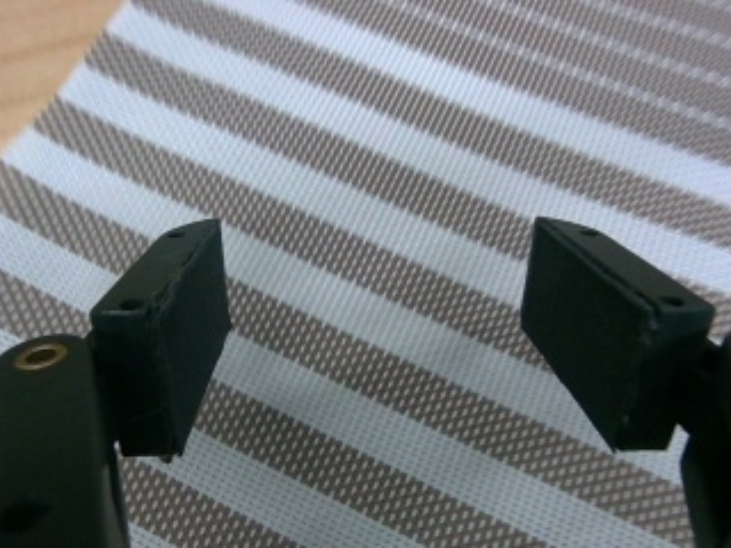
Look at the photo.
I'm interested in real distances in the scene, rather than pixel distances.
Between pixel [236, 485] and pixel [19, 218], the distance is 12 centimetres.
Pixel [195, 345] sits 9 centimetres from the camera.
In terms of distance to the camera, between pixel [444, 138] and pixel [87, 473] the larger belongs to pixel [444, 138].
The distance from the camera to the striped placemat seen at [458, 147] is 18 centimetres.
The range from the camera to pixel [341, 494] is 14 centimetres.
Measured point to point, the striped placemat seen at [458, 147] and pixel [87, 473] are 16 centimetres apart.
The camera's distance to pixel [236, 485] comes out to 14 centimetres.
